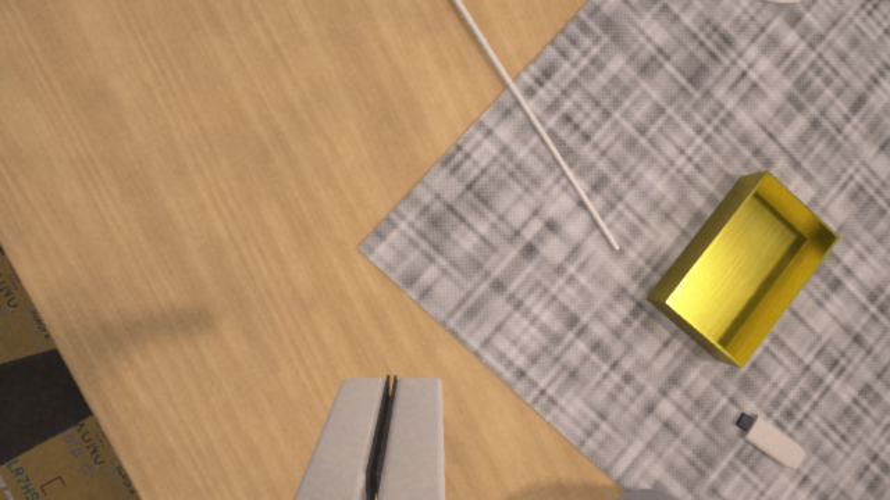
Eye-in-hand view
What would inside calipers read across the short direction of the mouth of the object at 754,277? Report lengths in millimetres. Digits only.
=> 51
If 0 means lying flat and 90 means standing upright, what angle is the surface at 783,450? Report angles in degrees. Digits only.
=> 1
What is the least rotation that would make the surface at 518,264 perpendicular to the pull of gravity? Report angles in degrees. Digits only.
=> 0
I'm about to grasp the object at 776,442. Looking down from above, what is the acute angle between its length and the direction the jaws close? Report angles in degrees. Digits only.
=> 35
